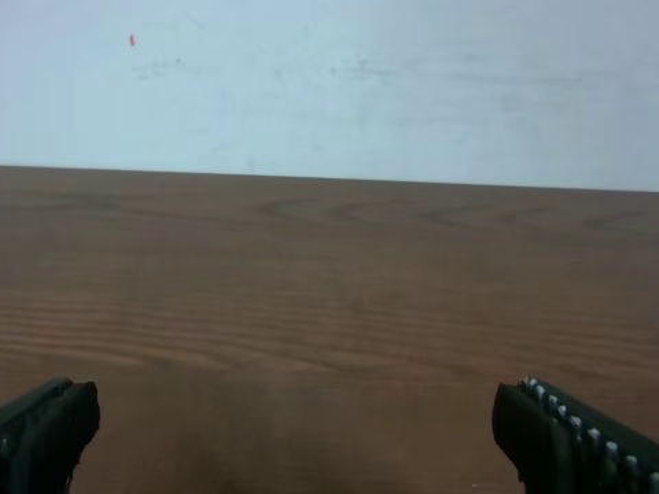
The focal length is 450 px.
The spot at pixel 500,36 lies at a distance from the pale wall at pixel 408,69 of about eleven centimetres.
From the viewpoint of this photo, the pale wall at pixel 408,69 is fifty-five centimetres away.
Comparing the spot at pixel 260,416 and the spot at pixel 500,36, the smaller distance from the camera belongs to the spot at pixel 260,416.
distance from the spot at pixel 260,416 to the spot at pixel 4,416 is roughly twenty-three centimetres
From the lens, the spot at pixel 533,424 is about nine centimetres away.
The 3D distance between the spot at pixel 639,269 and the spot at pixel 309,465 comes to forty-one centimetres.
